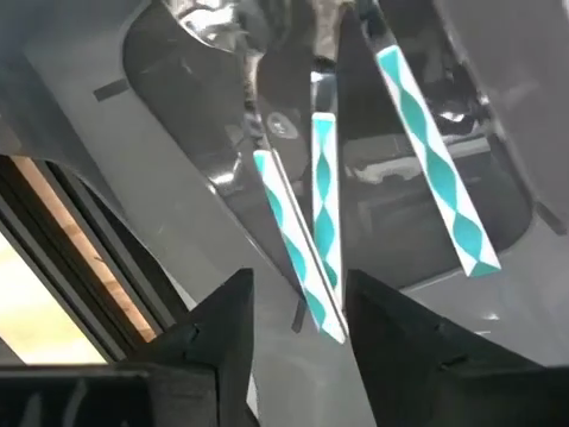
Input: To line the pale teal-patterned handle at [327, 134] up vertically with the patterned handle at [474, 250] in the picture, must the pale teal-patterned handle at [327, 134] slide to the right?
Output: Yes.
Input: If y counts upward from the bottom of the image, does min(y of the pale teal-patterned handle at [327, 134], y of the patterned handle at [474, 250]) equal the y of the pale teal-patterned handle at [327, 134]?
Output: No.
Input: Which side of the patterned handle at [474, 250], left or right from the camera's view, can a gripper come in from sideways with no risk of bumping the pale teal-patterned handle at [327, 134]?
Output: Right.
